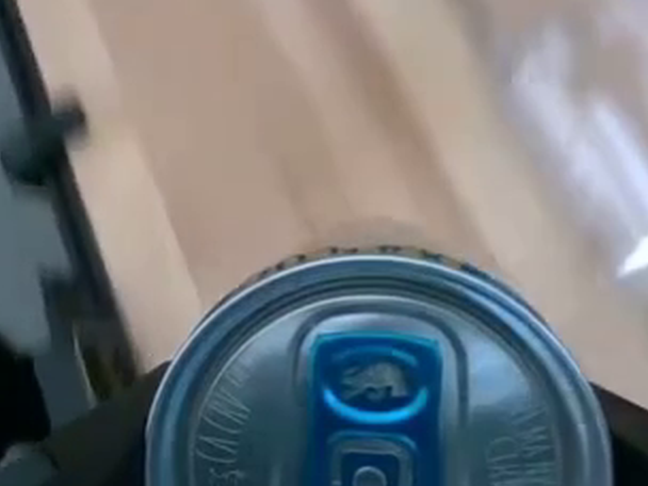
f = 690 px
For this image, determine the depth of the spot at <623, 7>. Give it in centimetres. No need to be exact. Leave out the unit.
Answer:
33
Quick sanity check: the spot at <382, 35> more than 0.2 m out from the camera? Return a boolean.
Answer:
true
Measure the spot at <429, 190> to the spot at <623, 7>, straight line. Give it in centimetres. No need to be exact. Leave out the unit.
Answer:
12
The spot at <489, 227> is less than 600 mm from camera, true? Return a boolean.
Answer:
true
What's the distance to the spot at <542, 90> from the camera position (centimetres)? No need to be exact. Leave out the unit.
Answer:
33
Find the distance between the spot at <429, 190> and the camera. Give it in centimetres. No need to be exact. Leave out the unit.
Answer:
33
